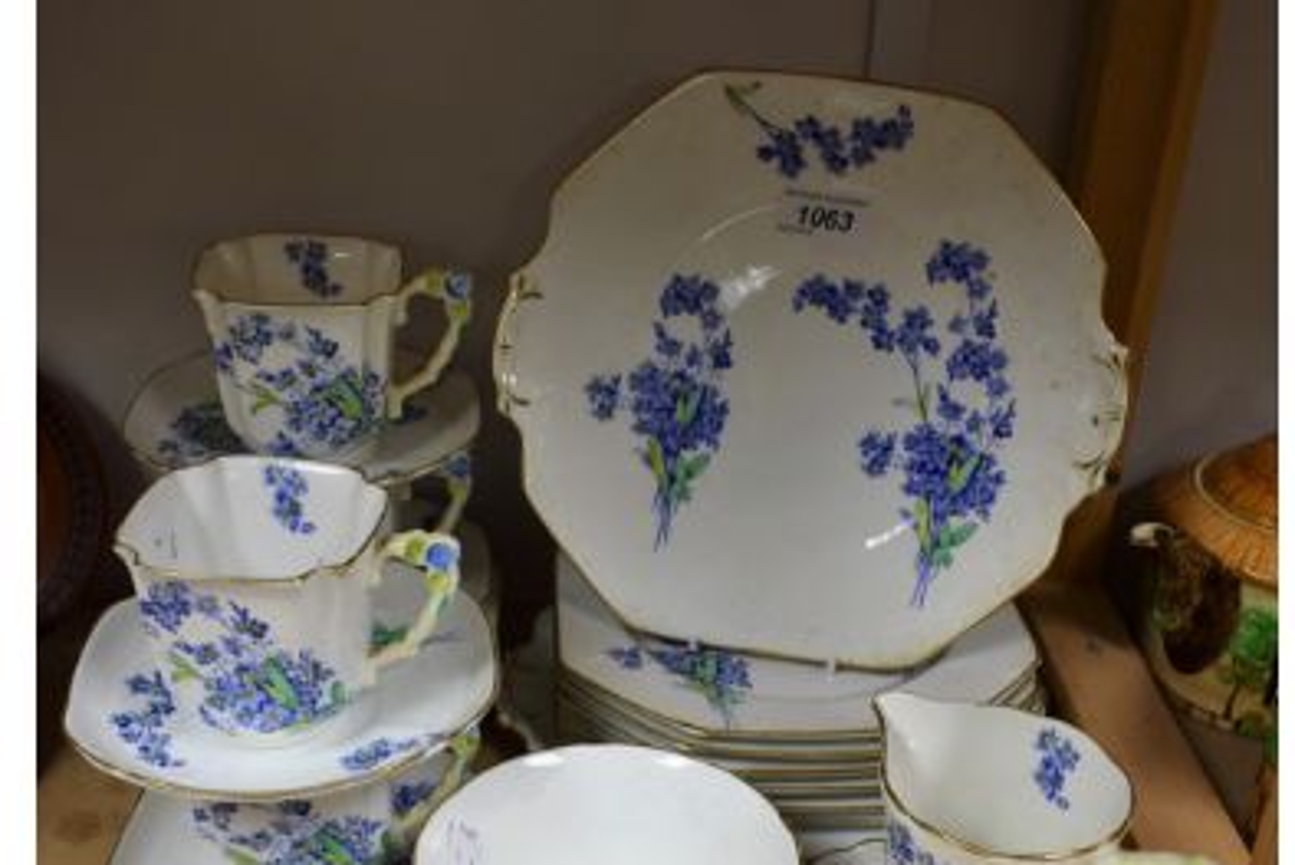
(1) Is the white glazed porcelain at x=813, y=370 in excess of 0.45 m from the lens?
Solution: Yes
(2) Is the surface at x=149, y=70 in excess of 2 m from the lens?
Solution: No
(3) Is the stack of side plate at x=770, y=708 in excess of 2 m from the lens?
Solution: No
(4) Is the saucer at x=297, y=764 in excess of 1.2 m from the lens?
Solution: No
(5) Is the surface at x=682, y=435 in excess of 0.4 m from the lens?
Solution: Yes
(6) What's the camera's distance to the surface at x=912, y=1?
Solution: About 90.9 cm
